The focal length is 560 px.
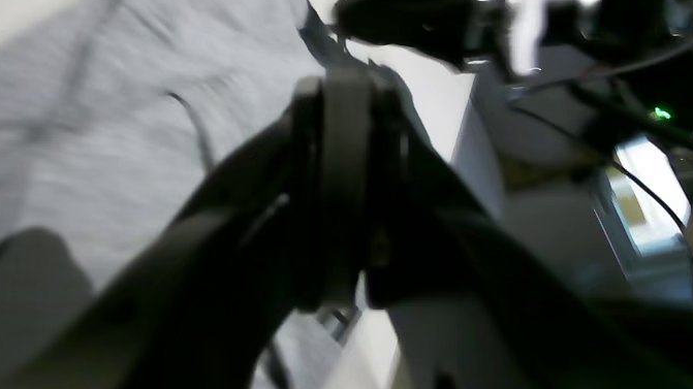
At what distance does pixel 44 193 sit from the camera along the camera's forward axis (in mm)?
220

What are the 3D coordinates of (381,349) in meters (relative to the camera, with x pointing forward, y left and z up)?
(0.399, -0.024, -0.105)

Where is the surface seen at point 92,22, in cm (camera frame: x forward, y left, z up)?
(25.2, 11.8, 8.0)

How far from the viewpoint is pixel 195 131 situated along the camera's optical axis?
296mm

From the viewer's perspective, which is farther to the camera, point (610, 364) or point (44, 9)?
point (44, 9)

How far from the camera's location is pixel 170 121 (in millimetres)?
282

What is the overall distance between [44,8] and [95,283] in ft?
0.39

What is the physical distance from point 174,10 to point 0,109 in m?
0.12

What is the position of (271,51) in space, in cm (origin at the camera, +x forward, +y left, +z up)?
(37.0, 5.1, 9.7)

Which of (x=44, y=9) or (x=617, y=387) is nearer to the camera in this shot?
(x=617, y=387)

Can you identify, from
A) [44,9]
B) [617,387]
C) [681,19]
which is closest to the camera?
[617,387]

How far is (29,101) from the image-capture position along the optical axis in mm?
221

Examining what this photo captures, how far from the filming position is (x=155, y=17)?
0.29 m

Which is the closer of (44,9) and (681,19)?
(44,9)

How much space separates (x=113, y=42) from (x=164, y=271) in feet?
0.73

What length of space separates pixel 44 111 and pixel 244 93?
0.427 ft

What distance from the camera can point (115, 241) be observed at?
243mm

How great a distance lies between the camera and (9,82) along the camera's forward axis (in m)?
0.21

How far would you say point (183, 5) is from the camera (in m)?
0.30

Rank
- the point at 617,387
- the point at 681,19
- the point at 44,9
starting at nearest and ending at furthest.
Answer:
1. the point at 617,387
2. the point at 44,9
3. the point at 681,19

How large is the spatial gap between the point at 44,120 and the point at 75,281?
0.219ft

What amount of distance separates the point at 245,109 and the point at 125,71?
8.4cm

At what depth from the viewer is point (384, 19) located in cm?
44.4
